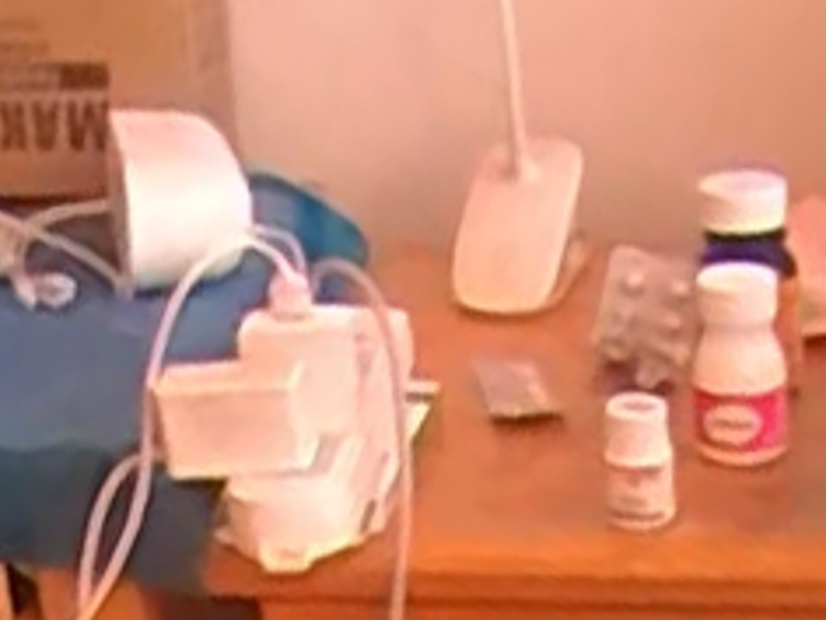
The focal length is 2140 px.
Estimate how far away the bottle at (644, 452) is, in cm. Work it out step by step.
Edges: (635, 391), (642, 531)
True size ~ 5.9 cm
Apparent size = sqrt((642 - 635)**2 + (531 - 391)**2) = 140 px
Distance = focal length * true size / apparent size = 2140 * 5.9 / 140 = 90.2 cm
